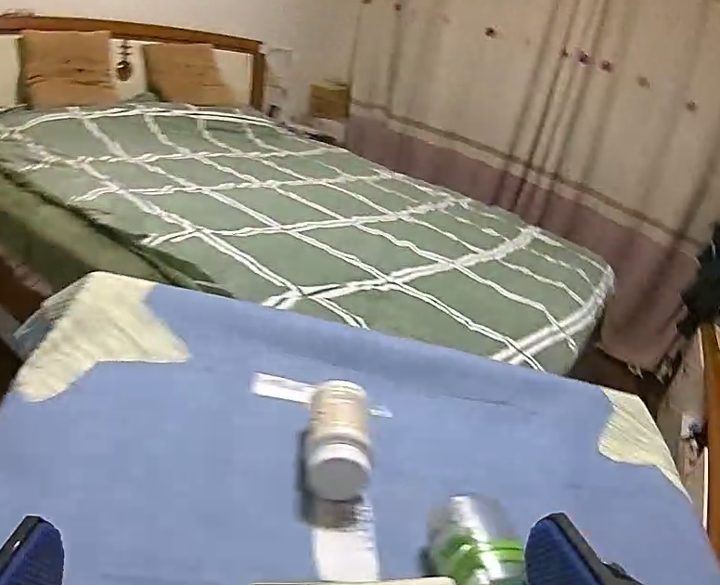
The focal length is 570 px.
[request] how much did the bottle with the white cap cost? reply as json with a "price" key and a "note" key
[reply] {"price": null, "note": "can't tell the price from a photo"}
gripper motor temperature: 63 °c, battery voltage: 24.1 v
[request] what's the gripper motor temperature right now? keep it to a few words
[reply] 63 °c
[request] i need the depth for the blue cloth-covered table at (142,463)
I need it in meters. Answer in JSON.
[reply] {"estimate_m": 0.34}
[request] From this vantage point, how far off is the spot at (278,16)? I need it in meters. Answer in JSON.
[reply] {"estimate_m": 3.04}
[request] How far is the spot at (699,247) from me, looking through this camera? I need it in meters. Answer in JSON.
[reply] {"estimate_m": 2.63}
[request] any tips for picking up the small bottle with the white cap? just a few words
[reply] grip its sides gently, it may roll
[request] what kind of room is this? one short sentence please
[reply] it looks like a bedroom, with a big bed and long curtains.
